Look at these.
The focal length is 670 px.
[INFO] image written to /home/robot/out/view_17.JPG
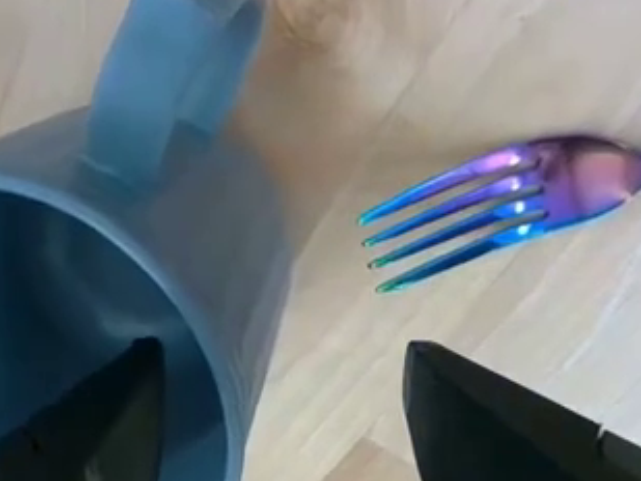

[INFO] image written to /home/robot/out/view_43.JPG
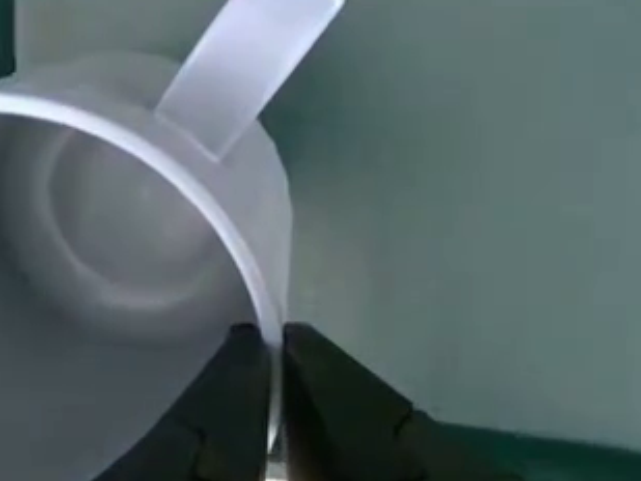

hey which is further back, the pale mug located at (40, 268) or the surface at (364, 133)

the surface at (364, 133)

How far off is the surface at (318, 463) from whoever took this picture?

7.4 centimetres

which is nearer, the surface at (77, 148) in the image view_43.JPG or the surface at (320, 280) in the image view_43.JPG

the surface at (77, 148) in the image view_43.JPG

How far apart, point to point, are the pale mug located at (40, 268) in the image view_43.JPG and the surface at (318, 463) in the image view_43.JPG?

10.8 centimetres

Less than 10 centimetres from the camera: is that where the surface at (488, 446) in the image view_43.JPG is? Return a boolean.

false

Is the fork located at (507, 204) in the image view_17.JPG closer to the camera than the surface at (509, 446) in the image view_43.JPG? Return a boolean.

true

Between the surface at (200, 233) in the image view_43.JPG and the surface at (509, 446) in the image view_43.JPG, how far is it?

12.5 centimetres

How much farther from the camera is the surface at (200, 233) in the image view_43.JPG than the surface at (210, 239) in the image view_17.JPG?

5.0 centimetres

